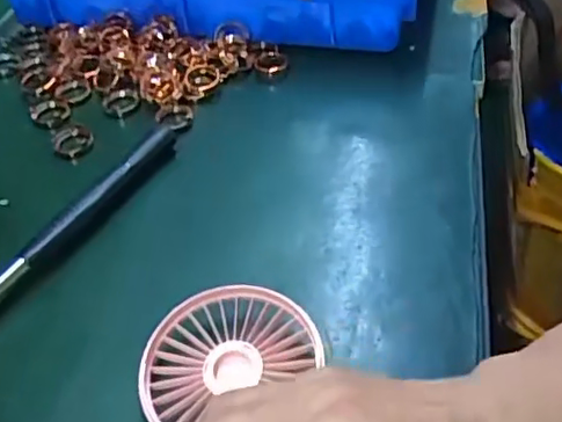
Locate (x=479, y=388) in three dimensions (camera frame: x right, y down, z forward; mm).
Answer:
(64, 57, 223)

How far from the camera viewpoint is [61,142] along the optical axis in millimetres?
488

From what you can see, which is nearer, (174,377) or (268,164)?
(174,377)

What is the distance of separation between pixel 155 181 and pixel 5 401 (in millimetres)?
158

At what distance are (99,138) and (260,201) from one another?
0.14 m

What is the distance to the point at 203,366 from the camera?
13.64 inches

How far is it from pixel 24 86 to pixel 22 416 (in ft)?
0.93

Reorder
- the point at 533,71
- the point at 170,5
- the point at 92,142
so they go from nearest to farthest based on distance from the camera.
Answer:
the point at 92,142 → the point at 170,5 → the point at 533,71

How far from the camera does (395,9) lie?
0.50m

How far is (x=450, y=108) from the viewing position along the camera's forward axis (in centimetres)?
49.2

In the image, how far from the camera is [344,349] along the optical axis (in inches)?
14.16

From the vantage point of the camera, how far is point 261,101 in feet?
1.66

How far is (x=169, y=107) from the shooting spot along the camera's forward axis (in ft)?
1.66

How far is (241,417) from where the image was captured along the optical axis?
20.5 cm

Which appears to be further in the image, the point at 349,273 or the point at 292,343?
the point at 349,273

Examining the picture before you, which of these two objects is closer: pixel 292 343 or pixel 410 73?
pixel 292 343

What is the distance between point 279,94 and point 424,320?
21.8cm

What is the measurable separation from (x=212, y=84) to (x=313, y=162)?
0.11m

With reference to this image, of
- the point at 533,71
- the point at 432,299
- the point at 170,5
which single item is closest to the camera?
the point at 432,299

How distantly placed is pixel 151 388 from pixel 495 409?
7.36 inches

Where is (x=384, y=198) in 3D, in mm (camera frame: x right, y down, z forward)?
(66, -8, 436)

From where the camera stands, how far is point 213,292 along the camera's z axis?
36.6cm

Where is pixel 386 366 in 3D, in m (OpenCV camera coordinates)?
(0.054, 0.079, 0.353)
